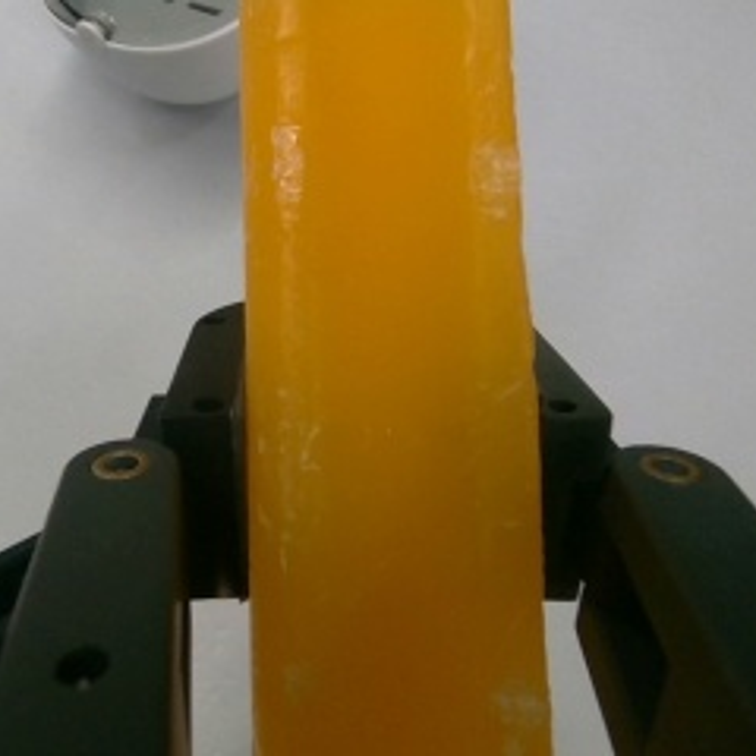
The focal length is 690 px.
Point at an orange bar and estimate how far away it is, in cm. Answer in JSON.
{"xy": [392, 407], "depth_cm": 7.5}
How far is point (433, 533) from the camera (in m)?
0.074
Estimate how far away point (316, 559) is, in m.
0.073
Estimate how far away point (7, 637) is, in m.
0.054
